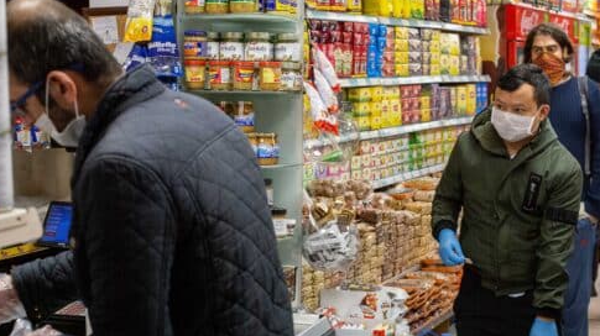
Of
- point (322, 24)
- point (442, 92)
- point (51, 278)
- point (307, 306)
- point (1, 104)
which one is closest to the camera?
point (1, 104)

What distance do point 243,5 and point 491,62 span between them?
4.64 m

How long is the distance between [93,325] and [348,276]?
10.6 feet

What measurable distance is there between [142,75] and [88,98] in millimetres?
127

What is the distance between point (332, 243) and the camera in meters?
4.62

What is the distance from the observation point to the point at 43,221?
13.5 ft

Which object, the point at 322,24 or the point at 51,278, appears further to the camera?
the point at 322,24

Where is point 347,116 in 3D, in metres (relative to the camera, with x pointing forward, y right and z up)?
(5.52, 0.24, 0.26)

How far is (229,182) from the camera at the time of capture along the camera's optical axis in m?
2.24

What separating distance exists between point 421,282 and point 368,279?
0.56m

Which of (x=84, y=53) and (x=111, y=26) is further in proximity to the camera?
(x=111, y=26)

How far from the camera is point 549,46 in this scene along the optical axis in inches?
230

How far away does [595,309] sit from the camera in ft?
27.6

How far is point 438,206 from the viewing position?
444cm

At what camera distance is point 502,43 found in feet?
28.8

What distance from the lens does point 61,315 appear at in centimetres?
417

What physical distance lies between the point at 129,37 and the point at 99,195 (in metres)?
2.15

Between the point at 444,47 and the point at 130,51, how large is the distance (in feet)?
12.2

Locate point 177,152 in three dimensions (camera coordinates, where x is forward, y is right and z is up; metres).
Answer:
(2.15, -0.24, 0.03)

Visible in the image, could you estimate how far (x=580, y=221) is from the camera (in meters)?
5.99

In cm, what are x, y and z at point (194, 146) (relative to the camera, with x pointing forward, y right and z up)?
(220, -21, 4)

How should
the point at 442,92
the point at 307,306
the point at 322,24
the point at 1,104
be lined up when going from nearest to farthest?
the point at 1,104
the point at 307,306
the point at 322,24
the point at 442,92

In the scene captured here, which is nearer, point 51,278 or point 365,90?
point 51,278
